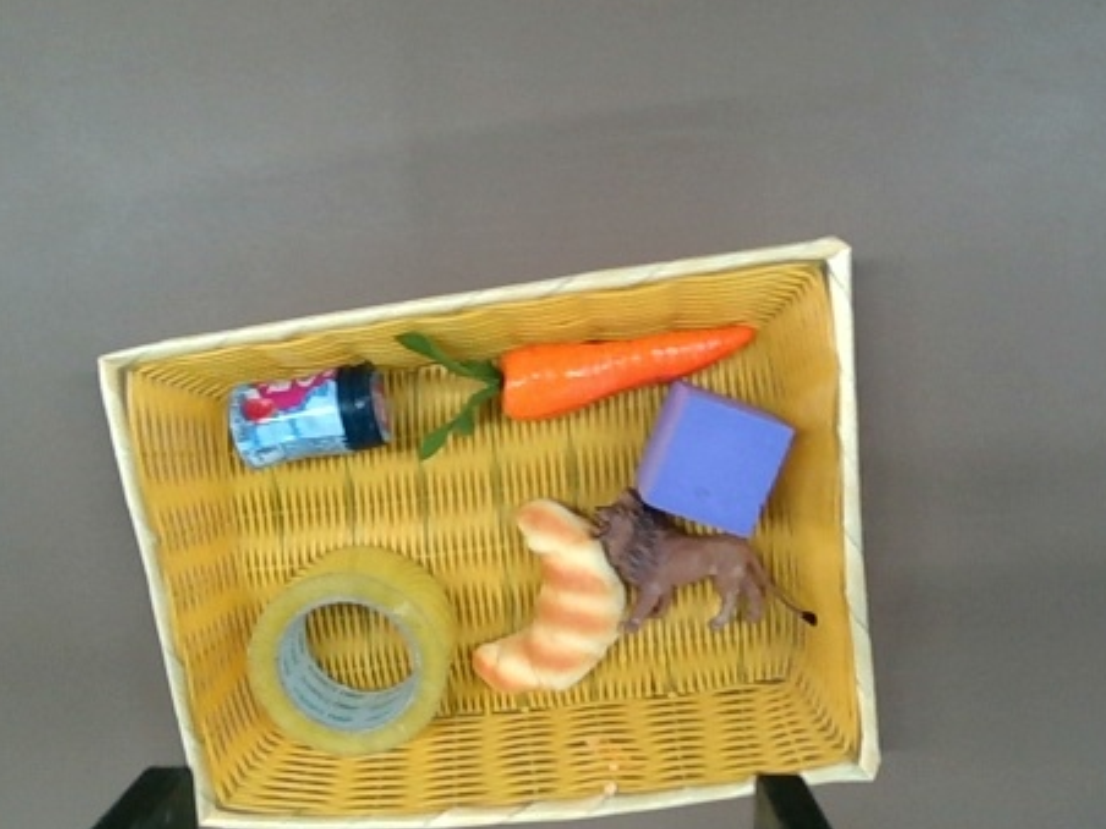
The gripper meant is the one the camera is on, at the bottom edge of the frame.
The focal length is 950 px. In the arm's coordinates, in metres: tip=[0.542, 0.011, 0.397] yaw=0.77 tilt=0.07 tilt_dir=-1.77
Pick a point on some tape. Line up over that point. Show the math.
Tape: pixel (341, 717)
Going straight down, the gripper lands at: (560, 449)
Offset right in the picture: about -0.128 m
Offset up in the picture: about -0.155 m
Picture right, in the arm's axes = (cos(yaw), sin(yaw)) = (cos(0.77), sin(0.77)) = (0.718, 0.696)
Picture up, in the arm's axes = (-sin(yaw), cos(yaw)) = (-0.696, 0.718)
Move = offset right * picture right + offset up * picture up = -0.128 * (0.718, 0.696) + (-0.155) * (-0.696, 0.718) = (0.016, -0.200) m
Goal = tip + move = (0.542, 0.011) + (0.016, -0.200) = (0.558, -0.189) m
Length of the move = sqrt(0.016^2 + (-0.200)^2) = 0.201 m
Lined up before moving (within 0.02 m)? 0.201 >= 0.02, so no
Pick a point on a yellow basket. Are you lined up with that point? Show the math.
Yellow basket: pixel (691, 710)
Going straight down, the gripper lands at: (560, 449)
Offset right in the picture: about 0.077 m
Offset up in the picture: about -0.154 m
Picture right, in the arm's axes = (cos(yaw), sin(yaw)) = (cos(0.77), sin(0.77)) = (0.718, 0.696)
Picture up, in the arm's axes = (-sin(yaw), cos(yaw)) = (-0.696, 0.718)
Move = offset right * picture right + offset up * picture up = 0.077 * (0.718, 0.696) + (-0.154) * (-0.696, 0.718) = (0.162, -0.057) m
Goal = tip + move = (0.542, 0.011) + (0.162, -0.057) = (0.704, -0.046) m
Length of the move = sqrt(0.162^2 + (-0.057)^2) = 0.172 m
Lined up (within 0.02 m)? 0.172 >= 0.02, so no
